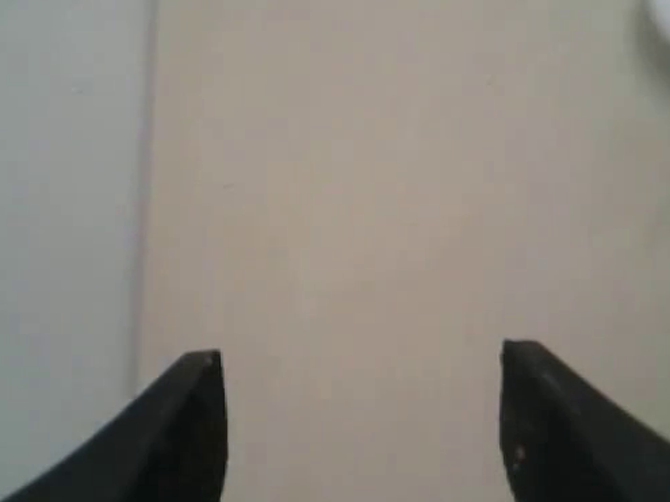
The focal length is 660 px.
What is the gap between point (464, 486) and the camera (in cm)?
31.5

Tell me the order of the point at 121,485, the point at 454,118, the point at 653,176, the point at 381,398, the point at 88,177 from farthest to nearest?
the point at 88,177 → the point at 381,398 → the point at 454,118 → the point at 653,176 → the point at 121,485

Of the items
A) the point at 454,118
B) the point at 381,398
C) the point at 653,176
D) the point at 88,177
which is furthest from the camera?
the point at 88,177

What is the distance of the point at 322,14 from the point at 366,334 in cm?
15.3

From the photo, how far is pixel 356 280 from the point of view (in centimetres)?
32.4

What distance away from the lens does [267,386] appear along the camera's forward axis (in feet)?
1.22

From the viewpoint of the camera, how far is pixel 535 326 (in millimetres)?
281

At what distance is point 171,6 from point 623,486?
0.34m

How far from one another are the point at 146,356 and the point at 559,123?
287 millimetres

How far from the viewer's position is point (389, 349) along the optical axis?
0.32 m

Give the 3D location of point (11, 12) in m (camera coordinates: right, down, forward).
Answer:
(-0.155, -0.115, 0.322)

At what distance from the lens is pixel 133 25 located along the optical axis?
1.205 feet

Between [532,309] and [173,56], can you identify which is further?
[173,56]

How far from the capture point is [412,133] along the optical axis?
0.29m

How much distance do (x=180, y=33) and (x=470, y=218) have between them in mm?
185

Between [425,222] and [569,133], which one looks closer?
[569,133]

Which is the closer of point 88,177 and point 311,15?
point 311,15

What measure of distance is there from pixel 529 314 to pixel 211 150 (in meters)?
0.18

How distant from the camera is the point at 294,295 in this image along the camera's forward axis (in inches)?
13.68

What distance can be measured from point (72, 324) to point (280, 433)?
0.474ft

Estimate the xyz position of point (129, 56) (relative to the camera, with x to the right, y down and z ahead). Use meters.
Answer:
(-0.116, -0.110, 0.375)

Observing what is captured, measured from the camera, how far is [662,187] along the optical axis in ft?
0.80

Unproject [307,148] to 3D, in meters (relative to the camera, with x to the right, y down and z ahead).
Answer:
(-0.013, -0.050, 0.323)
